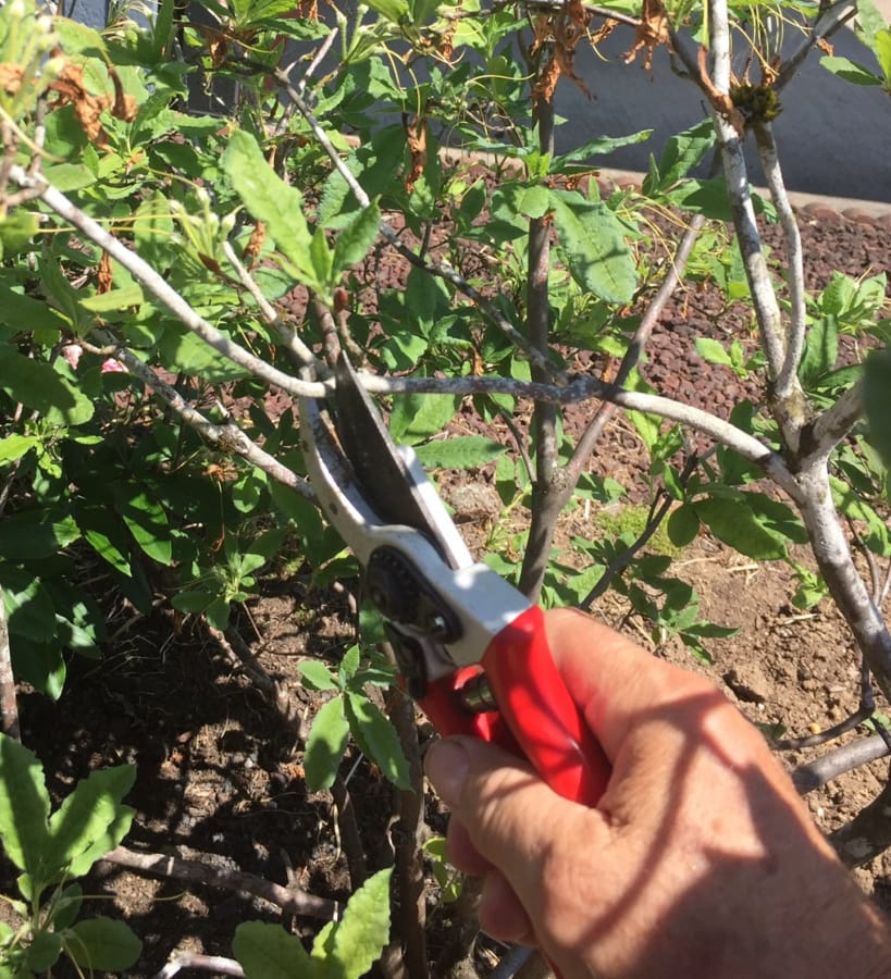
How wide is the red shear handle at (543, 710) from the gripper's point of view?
2.2 cm

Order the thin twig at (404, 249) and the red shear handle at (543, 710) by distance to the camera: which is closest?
The red shear handle

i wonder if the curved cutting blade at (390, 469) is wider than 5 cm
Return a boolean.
False

